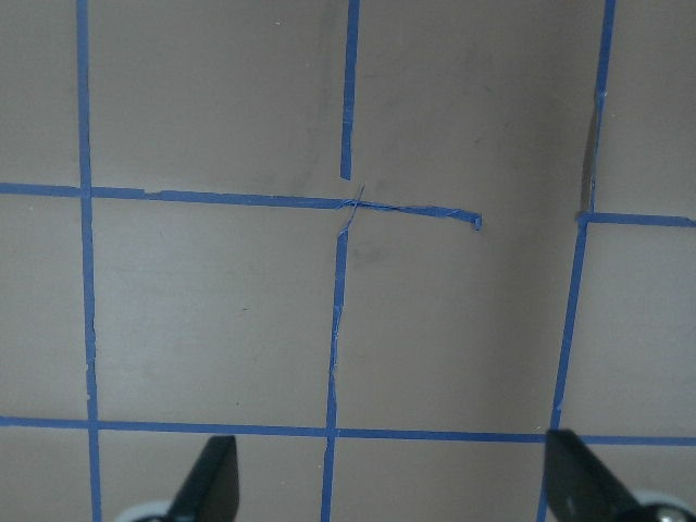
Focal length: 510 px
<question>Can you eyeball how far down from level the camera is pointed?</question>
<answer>80°</answer>
